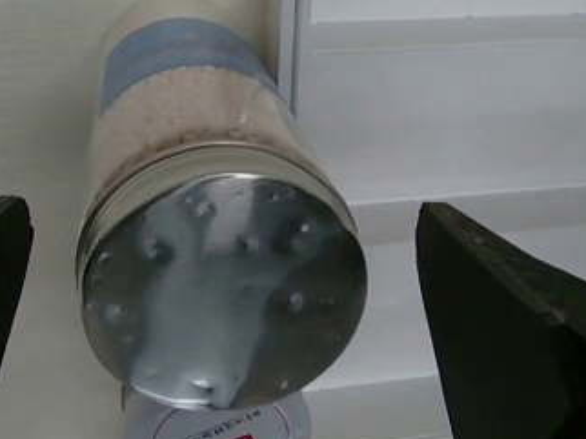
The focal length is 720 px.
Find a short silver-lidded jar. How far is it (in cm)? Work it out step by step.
Location: (224, 274)
Edges: (90, 202), (343, 202)
Apparent span = 343 - 90 = 253 px
Physical span ≈ 5.0 cm
Depth = focal length · physical span / apparent span = 720 · 5.0 / 253 = 14.2 cm
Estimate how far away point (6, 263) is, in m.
0.137
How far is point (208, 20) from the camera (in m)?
0.237
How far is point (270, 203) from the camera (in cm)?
13.2
